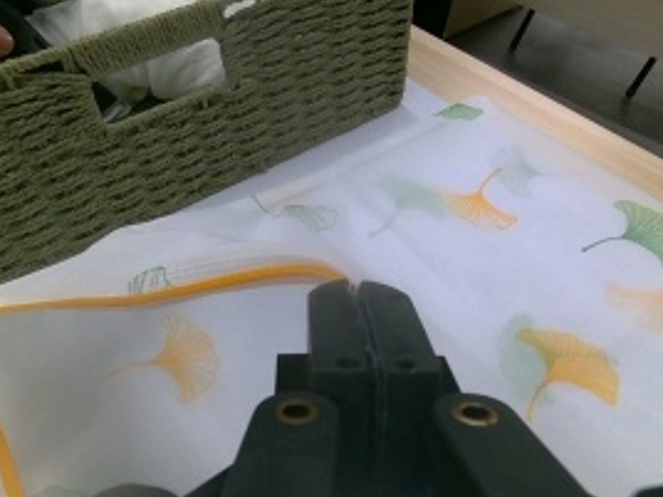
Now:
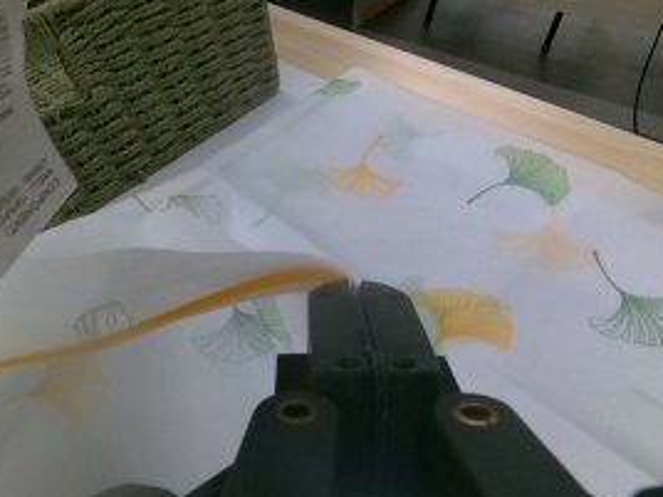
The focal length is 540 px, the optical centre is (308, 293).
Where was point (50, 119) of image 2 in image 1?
[198, 104]
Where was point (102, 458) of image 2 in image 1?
[214, 436]
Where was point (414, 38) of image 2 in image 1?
[498, 60]
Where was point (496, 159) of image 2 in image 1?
[614, 212]
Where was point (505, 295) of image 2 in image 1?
[615, 350]
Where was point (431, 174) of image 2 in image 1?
[548, 216]
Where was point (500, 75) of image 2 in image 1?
[581, 112]
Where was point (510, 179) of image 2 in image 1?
[627, 234]
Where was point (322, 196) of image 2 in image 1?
[438, 219]
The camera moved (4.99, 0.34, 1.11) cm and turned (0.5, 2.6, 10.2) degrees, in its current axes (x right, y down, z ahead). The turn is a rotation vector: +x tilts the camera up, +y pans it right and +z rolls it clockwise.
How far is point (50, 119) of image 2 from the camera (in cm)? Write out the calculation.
In image 1: (198, 104)
Lens distortion: small
Corrected for the turn = (198, 104) rotated by (-0.5, -2.6, -10.2) degrees = (141, 132)
Shift in x = 141 - 50 = 91 px
Pixels from centre = 141 - 308 = -167 px
Depth = (focal length * move right - pixels from centre * move ahead) / shift = (540 * 4.99 - (-167) * 1.11) / 91 = (2694.6 - (-185.37)) / 91 = 2879.97 / 91 = 31.6 cm
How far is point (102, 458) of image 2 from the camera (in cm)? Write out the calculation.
In image 1: (214, 436)
Lens distortion: small
Corrected for the turn = (214, 436) rotated by (-0.5, -2.6, -10.2) degrees = (216, 459)
Shift in x = 216 - 102 = 114 px
Pixels from centre = 216 - 308 = -92 px
Depth = (focal length * move right - pixels from centre * move ahead) / shift = (540 * 4.99 - (-92) * 1.11) / 114 = (2694.6 - (-102.12)) / 114 = 2796.72 / 114 = 24.5 cm
